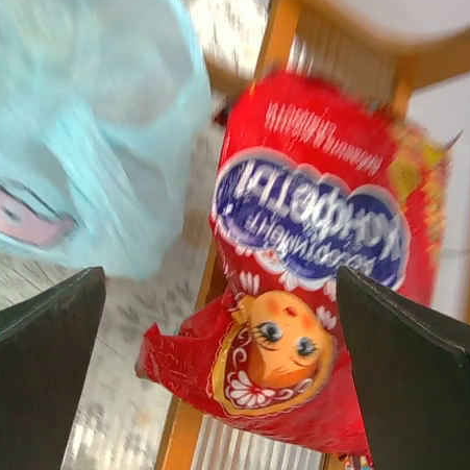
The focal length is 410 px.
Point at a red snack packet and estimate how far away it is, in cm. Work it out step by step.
Location: (328, 183)
Edge pixels: (245, 429), (367, 110)
Size in pixels = √((367 − 245)² + (429 − 110)²) = 342 px
Physical size ≈ 18.7 cm
Depth = focal length × physical size ÷ size in pixels = 410 × 18.7 ÷ 342 = 22.4 cm
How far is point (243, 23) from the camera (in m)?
0.46
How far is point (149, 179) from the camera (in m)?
0.28
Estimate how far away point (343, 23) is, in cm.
29.4
